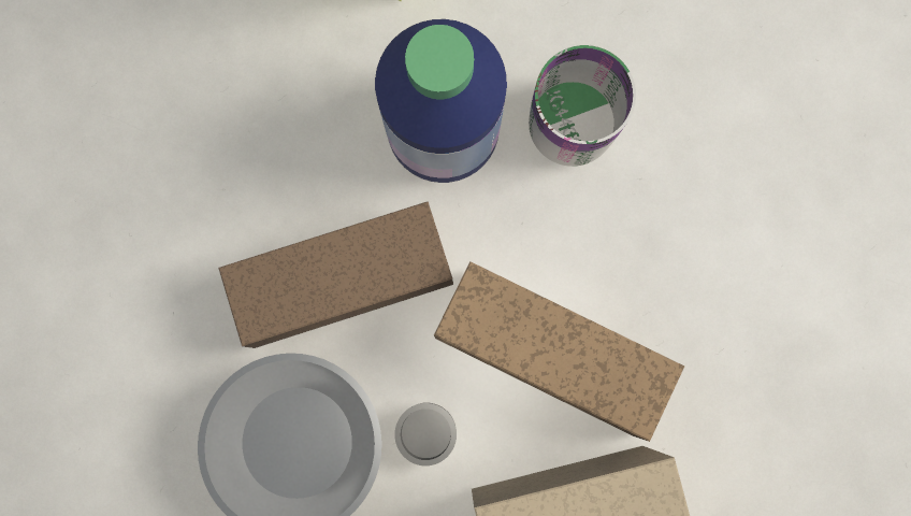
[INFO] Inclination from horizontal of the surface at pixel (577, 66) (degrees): 89°
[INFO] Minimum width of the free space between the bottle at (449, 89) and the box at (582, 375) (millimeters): 50 millimeters
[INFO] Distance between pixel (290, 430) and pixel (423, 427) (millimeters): 71 millimeters
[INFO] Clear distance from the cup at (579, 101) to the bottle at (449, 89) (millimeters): 15 millimeters
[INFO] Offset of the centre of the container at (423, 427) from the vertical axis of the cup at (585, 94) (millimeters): 188 millimeters
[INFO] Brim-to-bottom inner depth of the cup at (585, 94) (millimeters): 59 millimeters
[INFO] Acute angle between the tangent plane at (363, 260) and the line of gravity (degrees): 90°
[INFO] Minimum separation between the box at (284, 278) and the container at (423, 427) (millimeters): 55 millimeters
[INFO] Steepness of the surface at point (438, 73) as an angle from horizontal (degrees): 0°
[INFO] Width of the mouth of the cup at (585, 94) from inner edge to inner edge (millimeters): 48 millimeters
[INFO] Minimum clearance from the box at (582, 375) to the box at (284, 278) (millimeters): 4 millimeters
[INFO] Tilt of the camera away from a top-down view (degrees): 6°
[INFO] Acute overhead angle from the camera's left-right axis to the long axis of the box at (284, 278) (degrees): 18°
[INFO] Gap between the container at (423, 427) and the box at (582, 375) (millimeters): 31 millimeters
